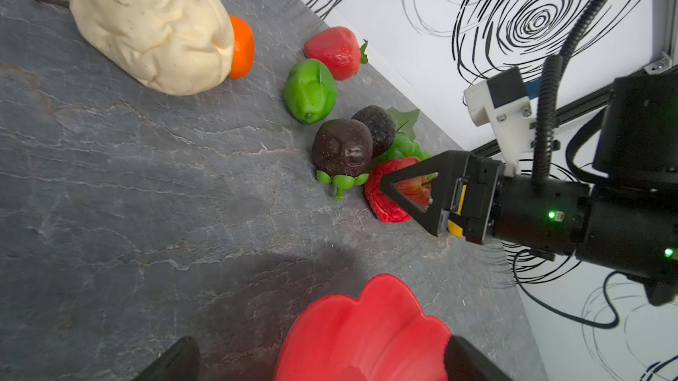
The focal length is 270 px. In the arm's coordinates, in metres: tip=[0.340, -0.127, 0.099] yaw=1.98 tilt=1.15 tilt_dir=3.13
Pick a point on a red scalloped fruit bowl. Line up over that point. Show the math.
Red scalloped fruit bowl: pixel (361, 376)
Where the gripper would land: (207, 354)
Error right in the picture ≈ 0.133 m
Error up in the picture ≈ -0.015 m
Picture right, in the arm's axes = (cos(yaw), sin(yaw)) = (cos(1.98), sin(1.98)) = (-0.398, 0.917)
Picture up, in the arm's axes = (-sin(yaw), cos(yaw)) = (-0.917, -0.398)
Move = error right · picture right + error up · picture up = 0.133 · (-0.398, 0.917) + (-0.015) · (-0.917, -0.398) = (-0.039, 0.128) m
New position = tip + move = (0.340, -0.127) + (-0.039, 0.128) = (0.301, 0.001) m
Distance to move = √((-0.039)² + 0.128²) = 0.134 m
Lined up before the move (within 0.02 m)? 0.134 ≥ 0.02, so no
